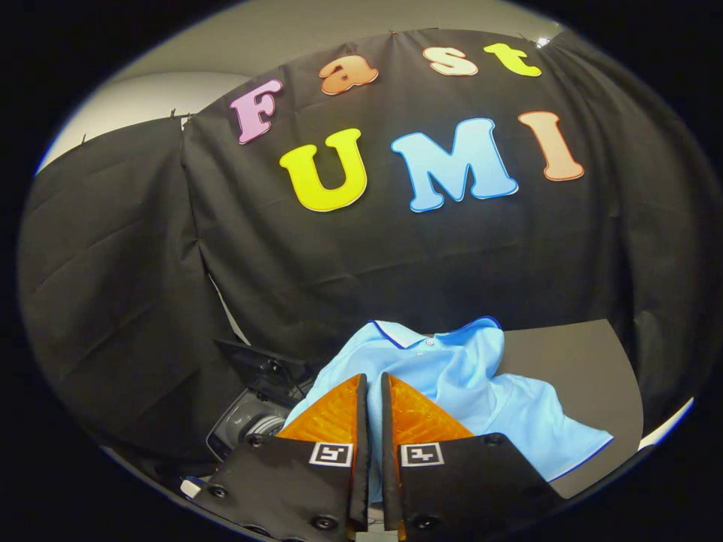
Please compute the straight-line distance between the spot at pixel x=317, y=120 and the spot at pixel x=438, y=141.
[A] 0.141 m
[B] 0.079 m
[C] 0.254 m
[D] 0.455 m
D
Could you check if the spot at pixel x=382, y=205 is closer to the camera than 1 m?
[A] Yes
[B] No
A
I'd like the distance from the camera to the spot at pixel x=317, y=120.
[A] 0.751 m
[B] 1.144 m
A
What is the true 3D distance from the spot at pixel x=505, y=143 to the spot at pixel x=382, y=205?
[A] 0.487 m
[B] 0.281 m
A
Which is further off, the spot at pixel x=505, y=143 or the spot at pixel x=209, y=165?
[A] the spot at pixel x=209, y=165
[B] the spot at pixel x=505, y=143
A
